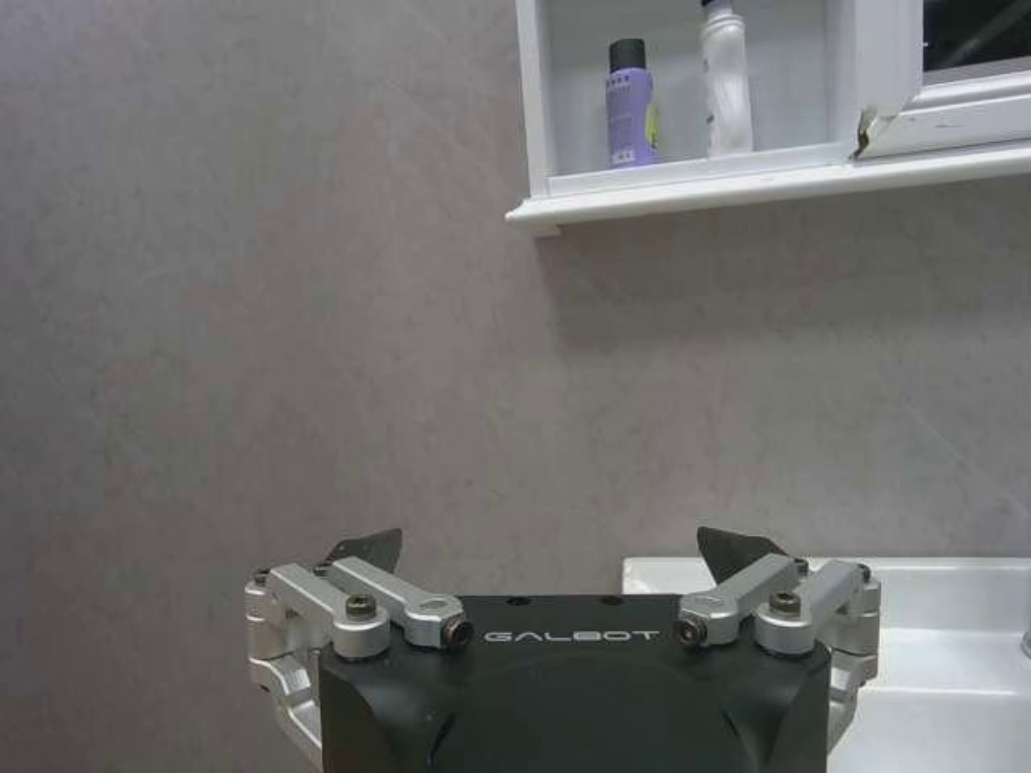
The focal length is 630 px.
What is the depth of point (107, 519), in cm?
86.0
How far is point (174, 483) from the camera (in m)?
0.831
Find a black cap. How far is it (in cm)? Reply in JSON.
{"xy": [629, 55], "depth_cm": 58.1}
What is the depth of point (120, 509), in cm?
85.4
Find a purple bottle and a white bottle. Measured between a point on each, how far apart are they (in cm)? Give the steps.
Purple bottle: pixel (629, 87), depth ≈ 57.9 cm
White bottle: pixel (725, 60), depth ≈ 55.0 cm
Gap across the image ≈ 8.1 cm
Depth gap = 57.9 - 55.0 = 2.9 cm
Total distance = sqrt(gap across the image^2 + depth gap^2) = sqrt(8.1^2 + 2.9^2) = 8.6 cm
